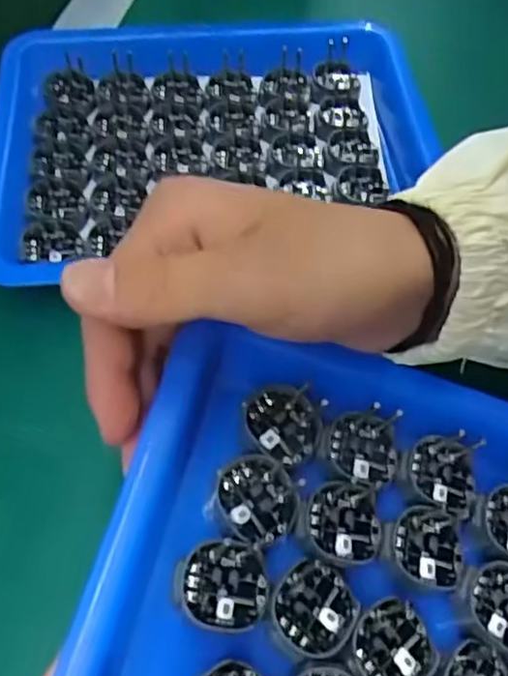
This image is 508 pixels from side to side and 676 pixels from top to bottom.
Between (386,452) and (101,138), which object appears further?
(101,138)

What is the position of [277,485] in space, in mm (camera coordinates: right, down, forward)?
(8, 48, 213)

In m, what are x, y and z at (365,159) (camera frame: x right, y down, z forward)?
(0.057, -0.092, 0.331)

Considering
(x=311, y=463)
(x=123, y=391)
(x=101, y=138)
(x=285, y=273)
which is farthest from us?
(x=101, y=138)

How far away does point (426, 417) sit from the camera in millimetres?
231

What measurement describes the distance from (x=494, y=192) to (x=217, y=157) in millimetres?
158

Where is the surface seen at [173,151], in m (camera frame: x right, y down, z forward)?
(-0.041, -0.095, 0.327)

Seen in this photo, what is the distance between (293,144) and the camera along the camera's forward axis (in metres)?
0.34

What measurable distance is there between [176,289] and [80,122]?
0.20 meters

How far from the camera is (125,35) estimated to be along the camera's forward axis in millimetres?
353

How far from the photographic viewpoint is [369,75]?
14.72 inches

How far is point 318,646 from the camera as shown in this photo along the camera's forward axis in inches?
7.63

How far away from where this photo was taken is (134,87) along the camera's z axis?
0.35 m

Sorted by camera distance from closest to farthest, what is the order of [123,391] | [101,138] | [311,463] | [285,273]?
[285,273]
[123,391]
[311,463]
[101,138]

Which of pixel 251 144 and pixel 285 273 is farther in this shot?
pixel 251 144

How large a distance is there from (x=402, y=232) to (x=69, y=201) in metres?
0.18

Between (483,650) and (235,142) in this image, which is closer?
(483,650)

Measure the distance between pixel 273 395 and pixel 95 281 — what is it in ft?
0.26

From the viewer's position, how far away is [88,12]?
0.45m

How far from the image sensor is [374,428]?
229mm

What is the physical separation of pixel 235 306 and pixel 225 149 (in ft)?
0.59

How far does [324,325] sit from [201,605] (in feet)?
0.29

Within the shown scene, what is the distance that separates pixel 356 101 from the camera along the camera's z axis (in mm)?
354
